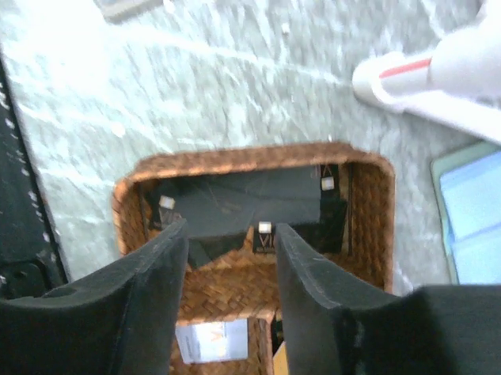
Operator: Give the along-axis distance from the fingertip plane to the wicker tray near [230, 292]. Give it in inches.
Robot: 1.2
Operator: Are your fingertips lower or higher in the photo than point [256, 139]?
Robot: lower
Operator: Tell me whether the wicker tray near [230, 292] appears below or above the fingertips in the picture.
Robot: below
